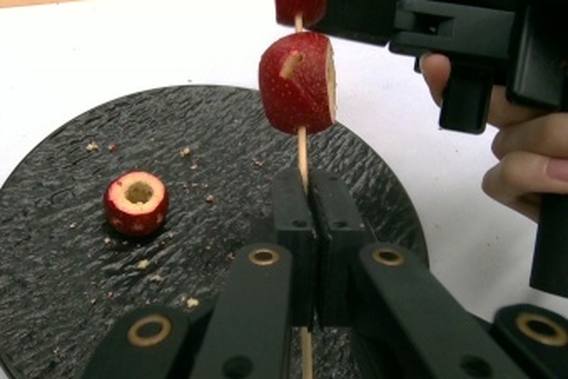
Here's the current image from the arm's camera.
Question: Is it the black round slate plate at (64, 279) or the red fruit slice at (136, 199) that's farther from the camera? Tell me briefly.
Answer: That would be the red fruit slice.

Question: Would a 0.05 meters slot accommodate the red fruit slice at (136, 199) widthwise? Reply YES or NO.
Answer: YES

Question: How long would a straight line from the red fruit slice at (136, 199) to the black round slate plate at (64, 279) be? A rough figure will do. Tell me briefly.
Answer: Around 0.05 meters.

